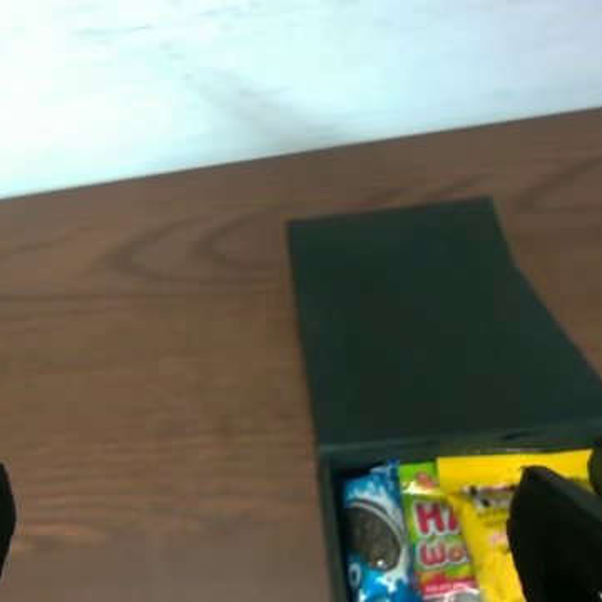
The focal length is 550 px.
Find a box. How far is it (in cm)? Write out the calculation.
Location: (450, 375)
Opposite edges: (311, 412), (578, 350)
Size in the image = sqrt((578 - 311)**2 + (412 - 350)**2) = 274 px
True size ~ 20.1 cm
Distance from the camera = focal length * true size / size in the image = 550 * 20.1 / 274 = 40.3 cm
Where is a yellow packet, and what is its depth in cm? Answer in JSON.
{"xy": [477, 477], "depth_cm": 37.1}
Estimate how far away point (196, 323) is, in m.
0.49
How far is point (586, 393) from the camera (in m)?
0.36
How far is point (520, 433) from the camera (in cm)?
35.2
